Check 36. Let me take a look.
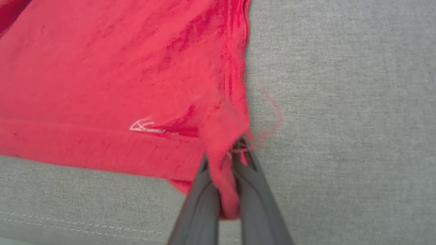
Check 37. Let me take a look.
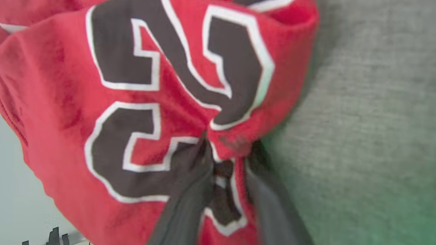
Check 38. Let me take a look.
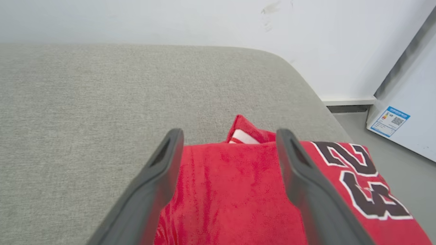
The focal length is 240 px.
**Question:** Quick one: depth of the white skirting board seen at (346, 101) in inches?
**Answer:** 32.0 inches

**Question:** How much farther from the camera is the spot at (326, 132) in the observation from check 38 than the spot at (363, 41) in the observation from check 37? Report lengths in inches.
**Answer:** 9.3 inches

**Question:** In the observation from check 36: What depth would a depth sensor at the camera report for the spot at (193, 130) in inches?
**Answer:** 6.8 inches

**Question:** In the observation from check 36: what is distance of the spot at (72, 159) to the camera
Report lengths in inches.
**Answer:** 7.6 inches

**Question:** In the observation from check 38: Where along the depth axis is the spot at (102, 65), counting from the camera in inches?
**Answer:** 13.0 inches

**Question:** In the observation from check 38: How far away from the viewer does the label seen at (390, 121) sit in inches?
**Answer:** 29.4 inches

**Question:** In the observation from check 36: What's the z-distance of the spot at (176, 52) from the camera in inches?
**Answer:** 7.6 inches

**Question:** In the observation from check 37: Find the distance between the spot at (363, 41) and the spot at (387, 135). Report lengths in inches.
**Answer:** 1.0 inches

